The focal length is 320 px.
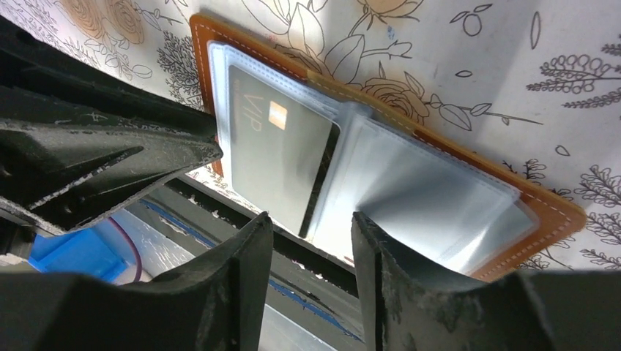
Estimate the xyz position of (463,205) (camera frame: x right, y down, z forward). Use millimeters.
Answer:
(53, 9, 112)

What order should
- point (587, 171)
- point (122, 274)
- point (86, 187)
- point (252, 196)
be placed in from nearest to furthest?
point (587, 171), point (86, 187), point (252, 196), point (122, 274)

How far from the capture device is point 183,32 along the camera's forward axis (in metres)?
0.145

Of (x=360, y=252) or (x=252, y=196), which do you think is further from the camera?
(x=252, y=196)

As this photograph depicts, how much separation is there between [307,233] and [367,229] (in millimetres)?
69

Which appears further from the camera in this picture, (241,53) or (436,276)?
(241,53)

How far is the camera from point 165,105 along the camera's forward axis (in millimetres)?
147

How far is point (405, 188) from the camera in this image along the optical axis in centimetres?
12.2

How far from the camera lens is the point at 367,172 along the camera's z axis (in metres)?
0.127

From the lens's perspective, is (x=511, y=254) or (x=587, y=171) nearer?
(x=587, y=171)

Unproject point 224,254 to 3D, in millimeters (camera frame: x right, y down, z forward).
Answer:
(-26, 22, 93)

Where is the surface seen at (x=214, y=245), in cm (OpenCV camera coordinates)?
(-9.6, 6.4, 30.7)

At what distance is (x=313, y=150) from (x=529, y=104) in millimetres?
78

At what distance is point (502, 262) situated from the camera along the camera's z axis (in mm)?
123

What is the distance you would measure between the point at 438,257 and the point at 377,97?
2.86 inches

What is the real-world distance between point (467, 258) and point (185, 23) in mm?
157

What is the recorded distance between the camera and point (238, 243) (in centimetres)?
10.2

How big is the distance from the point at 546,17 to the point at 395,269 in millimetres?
70

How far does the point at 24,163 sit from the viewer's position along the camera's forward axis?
12.8 cm

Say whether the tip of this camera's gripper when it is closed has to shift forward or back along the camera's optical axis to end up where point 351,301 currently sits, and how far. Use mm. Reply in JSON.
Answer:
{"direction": "forward", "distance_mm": 76}

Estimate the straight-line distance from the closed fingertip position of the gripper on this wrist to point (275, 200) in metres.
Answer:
0.034

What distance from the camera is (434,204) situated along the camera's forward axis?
11.9cm

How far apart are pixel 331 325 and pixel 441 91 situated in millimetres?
232

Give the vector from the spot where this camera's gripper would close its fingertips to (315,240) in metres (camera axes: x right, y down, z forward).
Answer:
(0.002, 0.016, 0.030)

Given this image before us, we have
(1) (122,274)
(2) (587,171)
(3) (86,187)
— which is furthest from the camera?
(1) (122,274)

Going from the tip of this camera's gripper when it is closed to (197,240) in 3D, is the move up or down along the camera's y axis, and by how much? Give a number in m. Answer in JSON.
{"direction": "down", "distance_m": 0.044}

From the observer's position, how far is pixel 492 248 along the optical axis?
0.384ft
